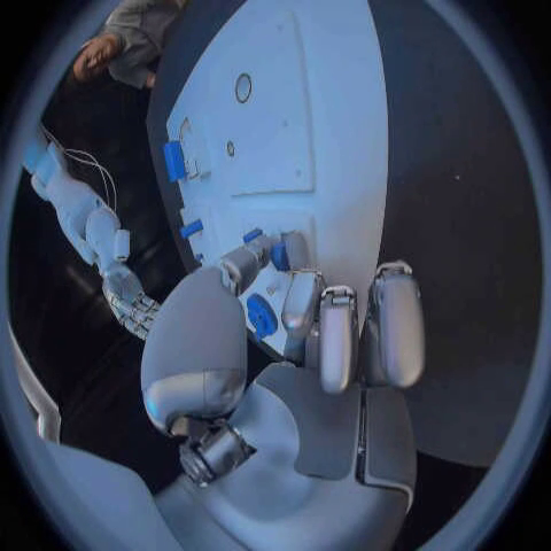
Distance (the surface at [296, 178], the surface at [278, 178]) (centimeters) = 1.8
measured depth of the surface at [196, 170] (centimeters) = 17.6
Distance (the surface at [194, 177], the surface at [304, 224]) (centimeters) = 17.6
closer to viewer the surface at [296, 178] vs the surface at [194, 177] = surface at [296, 178]
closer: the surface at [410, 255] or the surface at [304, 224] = surface at [410, 255]
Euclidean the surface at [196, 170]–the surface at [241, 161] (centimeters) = 8.9
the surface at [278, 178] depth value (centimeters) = 11.8
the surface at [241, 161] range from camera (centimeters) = 13.5
